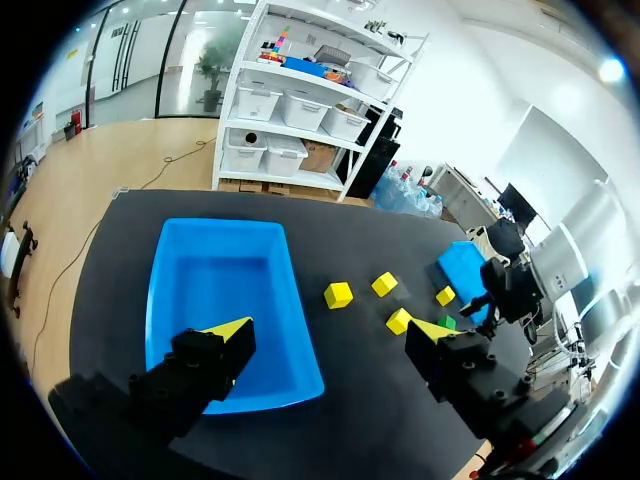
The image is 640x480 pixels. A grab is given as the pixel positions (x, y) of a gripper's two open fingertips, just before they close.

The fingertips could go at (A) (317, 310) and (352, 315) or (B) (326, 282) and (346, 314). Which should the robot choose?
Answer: B

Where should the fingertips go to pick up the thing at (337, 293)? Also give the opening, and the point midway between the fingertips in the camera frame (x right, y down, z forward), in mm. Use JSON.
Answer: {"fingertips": [[314, 300], [354, 295]], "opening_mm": 74, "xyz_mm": [9, 84, 326]}

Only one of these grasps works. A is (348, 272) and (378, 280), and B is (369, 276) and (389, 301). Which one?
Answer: B

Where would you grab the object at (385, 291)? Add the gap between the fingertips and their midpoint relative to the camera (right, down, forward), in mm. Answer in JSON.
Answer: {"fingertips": [[367, 283], [395, 288]], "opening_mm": 65, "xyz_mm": [98, 78, 383]}

